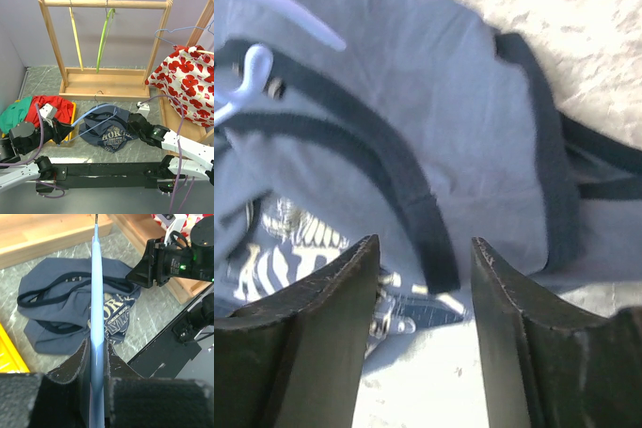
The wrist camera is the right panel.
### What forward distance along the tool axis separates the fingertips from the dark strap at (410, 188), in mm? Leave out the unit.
38

